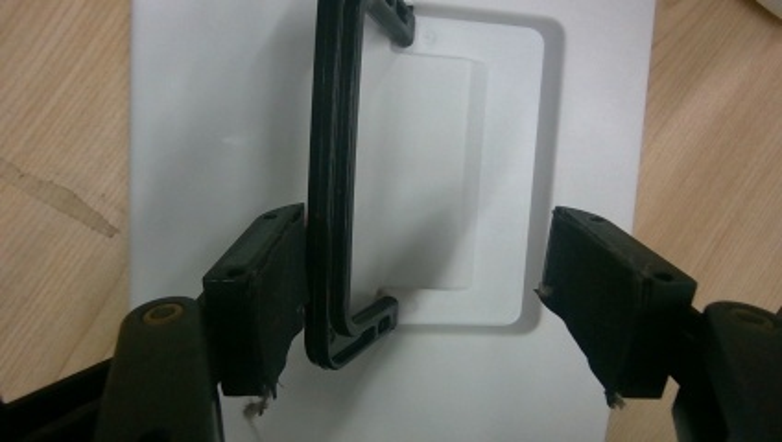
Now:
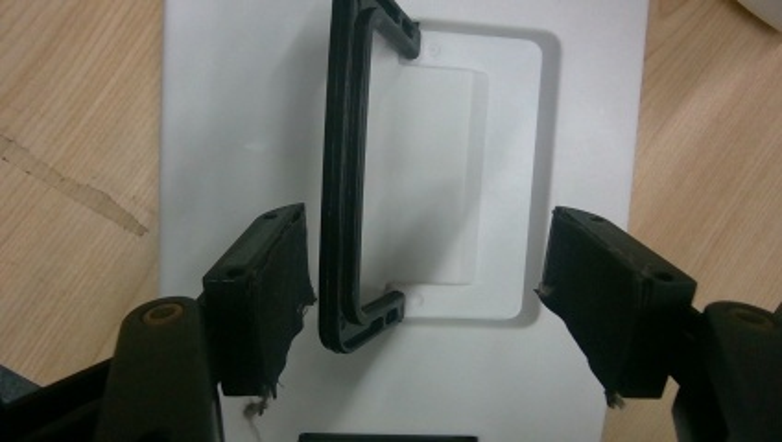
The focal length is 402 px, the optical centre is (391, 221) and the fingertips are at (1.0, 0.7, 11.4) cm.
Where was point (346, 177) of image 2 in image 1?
[335, 174]
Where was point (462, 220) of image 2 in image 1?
[458, 221]
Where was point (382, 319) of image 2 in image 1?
[374, 328]
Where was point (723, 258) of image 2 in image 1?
[726, 259]
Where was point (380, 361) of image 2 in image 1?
[375, 372]
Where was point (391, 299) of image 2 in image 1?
[384, 306]
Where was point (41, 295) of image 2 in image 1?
[2, 301]
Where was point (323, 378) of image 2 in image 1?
[318, 388]
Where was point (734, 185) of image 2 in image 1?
[738, 183]
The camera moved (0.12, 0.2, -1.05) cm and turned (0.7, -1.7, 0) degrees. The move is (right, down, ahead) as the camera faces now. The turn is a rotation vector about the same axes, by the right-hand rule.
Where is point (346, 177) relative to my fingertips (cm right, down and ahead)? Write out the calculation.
In image 1: (335, 174)
Lens distortion: small
Corrected for the turn = (335, 174) rotated by (-0.7, 1.7, 0) degrees = (347, 179)
Disparity in y = 179 - 177 = 2 px, too small to triangulate
Depth by eye ≈ 10.5 cm
Right of the camera = (x - centre x) × depth / focal length = (346 - 391) × 10.5 / 402 = -1.2 cm
Down from the camera = (y - centre y) × depth / focal length = (177 - 221) × 10.5 / 402 = -1.1 cm
From the fingertips = (right, down, depth) - fingertips = (-1.2, -1.1, 10.5) - (1.0, 0.7, 11.4) = (-2.2, -1.8, -0.9) cm
Between the fingers? no
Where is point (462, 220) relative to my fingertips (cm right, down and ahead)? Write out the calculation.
In image 1: (458, 221)
Lens distortion: small
Corrected for the turn = (458, 221) rotated by (-0.7, 1.7, 0) degrees = (470, 226)
Disparity in x = 470 - 462 = 8 px, too small to triangulate
Depth by eye ≈ 15.2 cm
Right of the camera = (x - centre x) × depth / focal length = (462 - 391) × 15.2 / 402 = 2.7 cm
Down from the camera = (y - centre y) × depth / focal length = (220 - 221) × 15.2 / 402 = 0.0 cm
From the fingertips = (right, down, depth) - fingertips = (2.7, 0.0, 15.2) - (1.0, 0.7, 11.4) = (1.7, -0.7, 3.8) cm
Between the fingers? no
